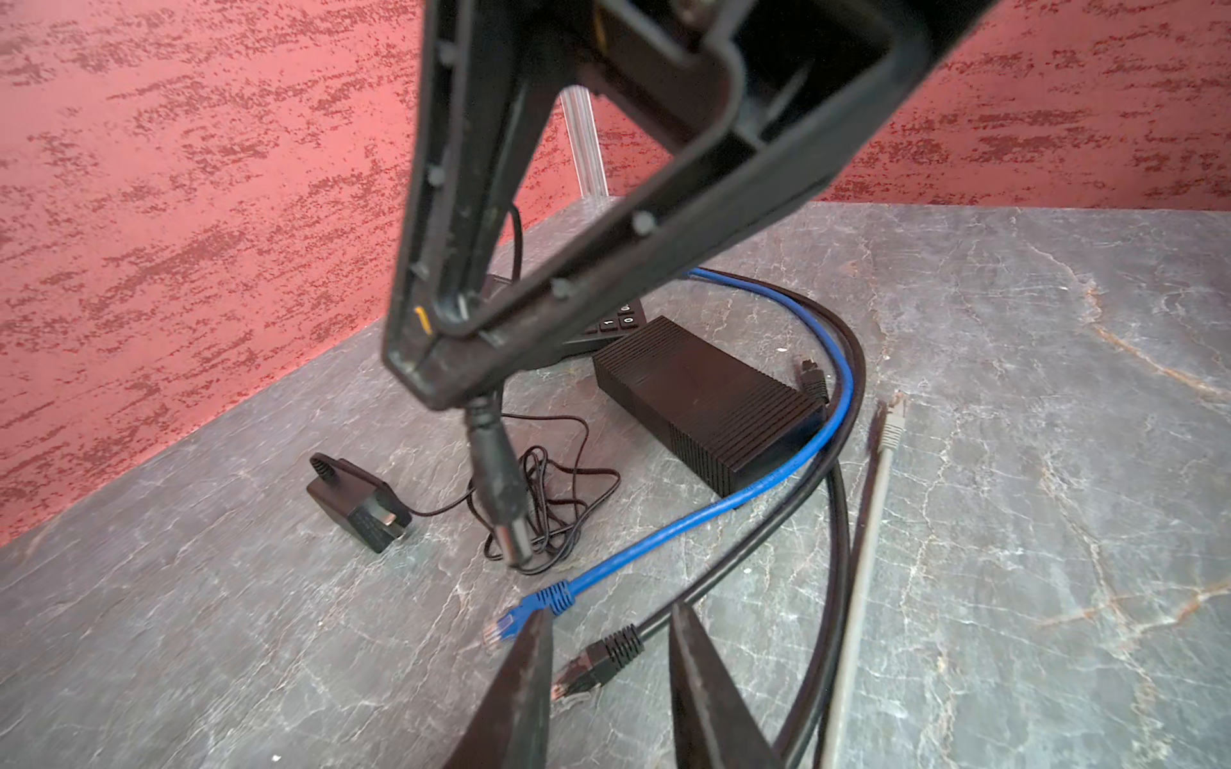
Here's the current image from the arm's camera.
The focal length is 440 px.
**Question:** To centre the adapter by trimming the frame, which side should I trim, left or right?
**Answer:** right

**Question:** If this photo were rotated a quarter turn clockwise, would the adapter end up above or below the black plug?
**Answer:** above

